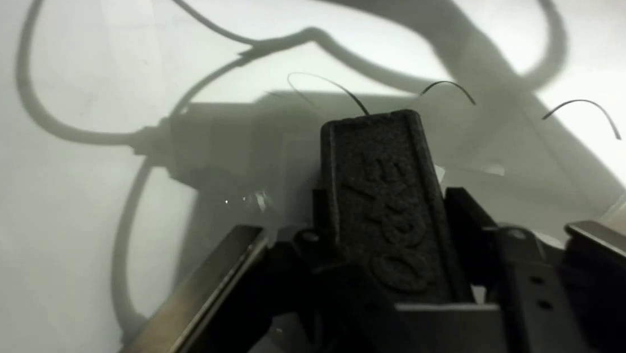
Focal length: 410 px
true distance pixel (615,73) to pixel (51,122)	17.1 in
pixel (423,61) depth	13.2 in
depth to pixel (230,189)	9.1 in
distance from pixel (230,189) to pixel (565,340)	7.2 in
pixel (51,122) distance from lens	10.0 in
